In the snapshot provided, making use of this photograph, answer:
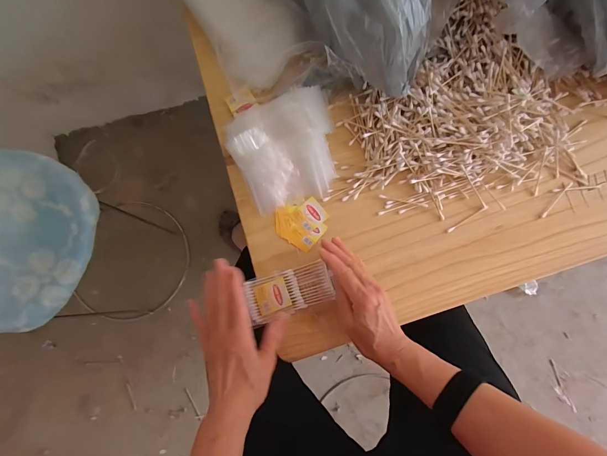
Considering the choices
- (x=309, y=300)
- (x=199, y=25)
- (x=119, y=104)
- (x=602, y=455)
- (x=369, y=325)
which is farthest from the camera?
(x=119, y=104)

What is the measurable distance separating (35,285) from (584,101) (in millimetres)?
904

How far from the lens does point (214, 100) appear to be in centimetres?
49.7

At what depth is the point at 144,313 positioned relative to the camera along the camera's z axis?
2.912ft

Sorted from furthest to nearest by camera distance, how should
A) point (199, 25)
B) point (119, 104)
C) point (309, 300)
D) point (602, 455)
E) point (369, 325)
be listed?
point (119, 104), point (199, 25), point (309, 300), point (369, 325), point (602, 455)

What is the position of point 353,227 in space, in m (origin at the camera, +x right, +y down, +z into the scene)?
(0.071, 0.000, 0.458)

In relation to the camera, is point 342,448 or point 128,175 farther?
point 128,175

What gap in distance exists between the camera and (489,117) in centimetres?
43.9

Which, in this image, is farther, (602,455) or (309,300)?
(309,300)

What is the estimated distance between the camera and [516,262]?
451 mm

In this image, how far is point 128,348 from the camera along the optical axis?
895 millimetres

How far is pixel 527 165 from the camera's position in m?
0.466

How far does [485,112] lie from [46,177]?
70.8cm

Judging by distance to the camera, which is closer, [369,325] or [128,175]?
[369,325]

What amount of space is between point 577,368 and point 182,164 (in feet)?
4.143

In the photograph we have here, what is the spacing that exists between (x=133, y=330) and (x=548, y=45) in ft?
3.537

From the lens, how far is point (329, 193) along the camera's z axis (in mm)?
465

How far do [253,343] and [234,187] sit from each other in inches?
8.63

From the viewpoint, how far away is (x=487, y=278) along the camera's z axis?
1.474 feet

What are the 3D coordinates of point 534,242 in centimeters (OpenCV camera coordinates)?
(32.4, 2.1, 45.1)

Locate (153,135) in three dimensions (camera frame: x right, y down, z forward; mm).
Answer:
(-463, -285, 1009)

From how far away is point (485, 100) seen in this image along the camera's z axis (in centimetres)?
44.7

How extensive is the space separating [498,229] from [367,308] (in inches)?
9.47
